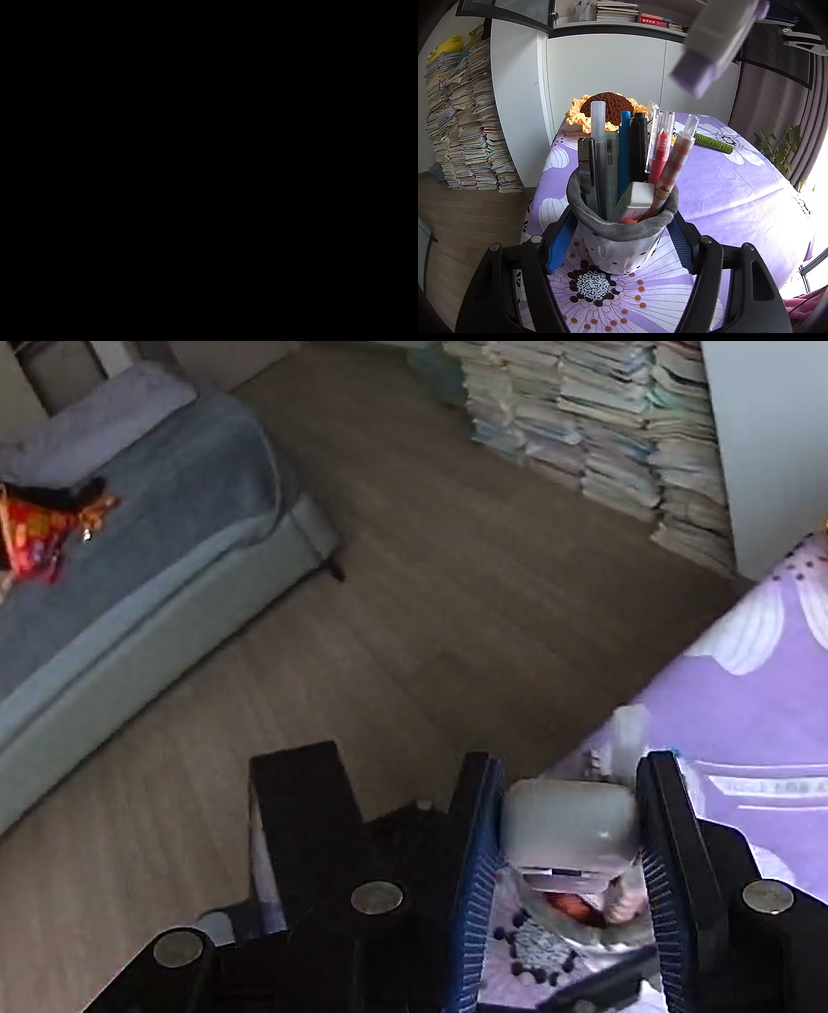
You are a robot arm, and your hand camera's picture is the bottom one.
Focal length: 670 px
The pen holder at (574, 914) is how far from the camera?
1. 23.0 cm 2. 45.6 cm 3. 90.1 cm 4. 178.2 cm
1.
nearer the camera? the small white-grey correction tape at (569, 811) or the spot at (172, 786)
1. the spot at (172, 786) 2. the small white-grey correction tape at (569, 811)
2.
Is the spot at (435, 731) out past 70 cm from the camera?
1. No 2. Yes
2.
If I'm looking through this camera, how far away is the spot at (718, 372)?
1. 389.3 cm 2. 72.4 cm 3. 222.2 cm 4. 126.9 cm
2.
